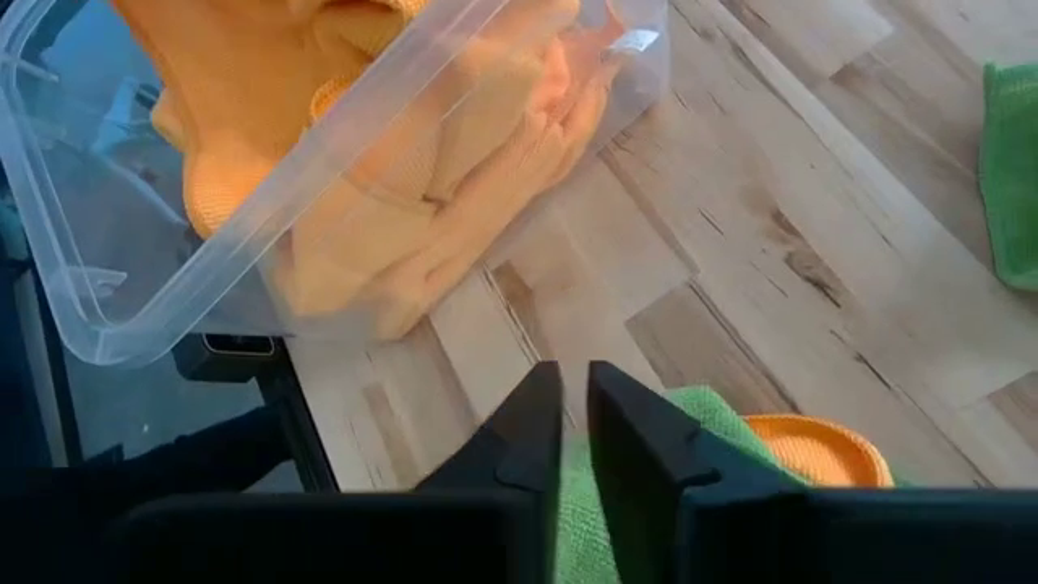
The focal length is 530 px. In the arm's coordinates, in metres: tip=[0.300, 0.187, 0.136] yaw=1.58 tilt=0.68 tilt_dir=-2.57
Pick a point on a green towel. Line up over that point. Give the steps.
Green towel: at (1011, 83)
Spot straight below the gripper: (682, 394)
Offset right in the picture ≈ 0.129 m
Offset up in the picture ≈ 0.113 m
Picture right, in the arm's axes = (cos(yaw), sin(yaw)) = (cos(1.58), sin(1.58)) = (-0.009, 1.000)
Picture up, in the arm's axes = (-sin(yaw), cos(yaw)) = (-1.000, -0.009)
Move = offset right · picture right + offset up · picture up = 0.129 · (-0.009, 1.000) + 0.113 · (-1.000, -0.009) = (-0.114, 0.128) m
Target = tip + move = (0.300, 0.187) + (-0.114, 0.128) = (0.186, 0.315) m
Distance to move = √((-0.114)² + 0.128²) = 0.171 m
Lined up to begin with (within 0.02 m)? 0.171 ≥ 0.02, so no
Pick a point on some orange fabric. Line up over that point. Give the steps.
Orange fabric: at (823, 451)
Spot straight below the gripper: (682, 394)
Offset right in the picture ≈ 0.054 m
Offset up in the picture ≈ -0.021 m
Picture right, in the arm's axes = (cos(yaw), sin(yaw)) = (cos(1.58), sin(1.58)) = (-0.009, 1.000)
Picture up, in the arm's axes = (-sin(yaw), cos(yaw)) = (-1.000, -0.009)
Move = offset right · picture right + offset up · picture up = 0.054 · (-0.009, 1.000) + (-0.021) · (-1.000, -0.009) = (0.021, 0.054) m
Target = tip + move = (0.300, 0.187) + (0.021, 0.054) = (0.321, 0.241) m
Distance to move = √(0.021² + 0.054²) = 0.058 m
Lined up to begin with (within 0.02 m)? 0.058 ≥ 0.02, so no
